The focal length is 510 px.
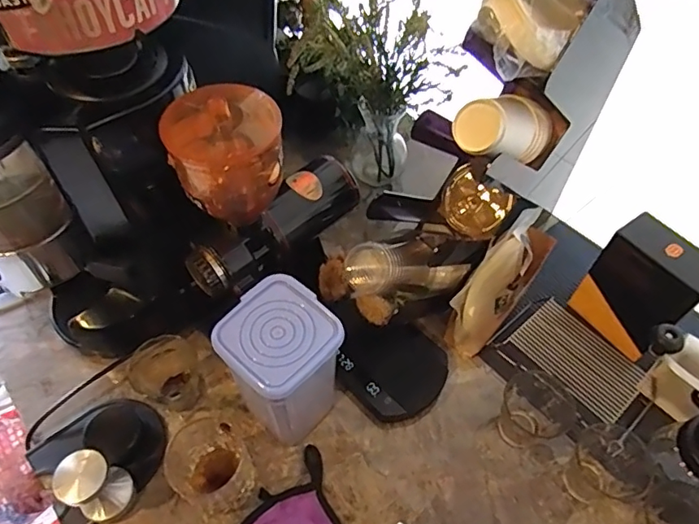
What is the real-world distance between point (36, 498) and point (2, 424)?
251 mm

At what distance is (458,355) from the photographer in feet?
2.28

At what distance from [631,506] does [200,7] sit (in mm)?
808

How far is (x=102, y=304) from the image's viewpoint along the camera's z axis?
620mm

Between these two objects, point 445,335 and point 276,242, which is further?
point 445,335

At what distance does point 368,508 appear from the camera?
0.58m

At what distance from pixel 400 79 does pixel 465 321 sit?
0.36 metres

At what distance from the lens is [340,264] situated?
585mm

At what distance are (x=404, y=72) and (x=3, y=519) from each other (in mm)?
1345

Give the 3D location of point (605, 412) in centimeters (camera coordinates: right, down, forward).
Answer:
(29.8, 17.6, 59.5)

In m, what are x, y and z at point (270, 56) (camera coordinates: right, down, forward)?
(-0.128, -0.332, 0.826)

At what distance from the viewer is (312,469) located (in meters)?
0.60

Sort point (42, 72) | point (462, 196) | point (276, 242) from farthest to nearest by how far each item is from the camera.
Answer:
point (462, 196) > point (276, 242) > point (42, 72)

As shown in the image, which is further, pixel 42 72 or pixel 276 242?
pixel 276 242

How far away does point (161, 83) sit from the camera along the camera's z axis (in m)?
0.50

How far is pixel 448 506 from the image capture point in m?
0.58

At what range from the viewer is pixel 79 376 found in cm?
66.7

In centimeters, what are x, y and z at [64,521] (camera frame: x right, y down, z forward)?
(-31.5, 28.6, 56.4)

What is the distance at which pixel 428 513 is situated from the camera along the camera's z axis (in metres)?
0.58

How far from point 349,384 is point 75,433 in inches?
13.23

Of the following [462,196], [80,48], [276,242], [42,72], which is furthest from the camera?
[462,196]

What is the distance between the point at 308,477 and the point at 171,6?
50.6 cm

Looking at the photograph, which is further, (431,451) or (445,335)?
(445,335)
